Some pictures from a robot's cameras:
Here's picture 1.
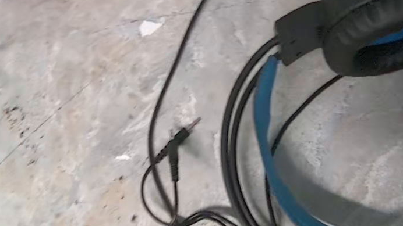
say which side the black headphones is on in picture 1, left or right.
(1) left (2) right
2
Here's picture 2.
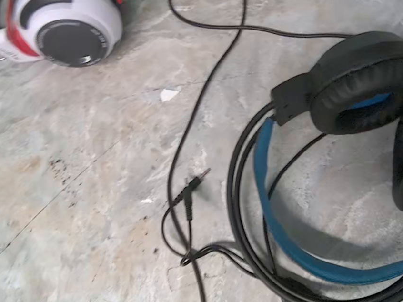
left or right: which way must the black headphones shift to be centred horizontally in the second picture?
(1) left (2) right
1
